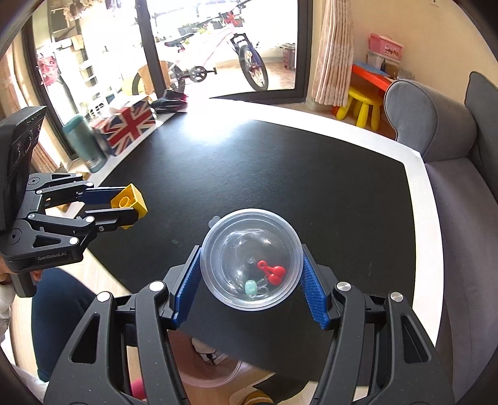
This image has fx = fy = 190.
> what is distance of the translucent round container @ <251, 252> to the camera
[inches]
4 in from the camera.
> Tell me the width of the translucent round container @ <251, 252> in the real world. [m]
About 0.06 m, judging by the image.
